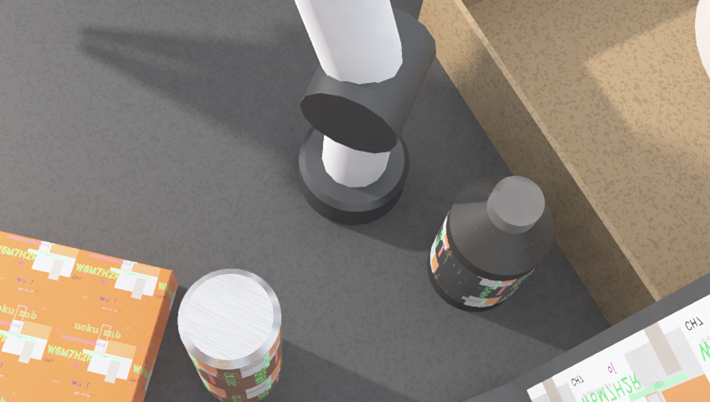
Find the distance between the bottle at pixel column 490, row 242 and the camera. A rough figure will do. Approximately 51 cm
Find the distance between the can at pixel column 233, row 334 and the camera. A rough figure will do. Approximately 45 cm
Find the distance between the surface at column 139, row 274 and the camera. A rough figure will do. Approximately 56 cm
Find the distance between the surface at column 358, row 272 and the camera. A rough figure will do. Approximately 61 cm
Find the distance between the surface at column 1, row 266 and the camera. A rough figure will do. Approximately 55 cm
Find the distance between the surface at column 456, row 117 and the camera. A rough figure will do. Approximately 65 cm
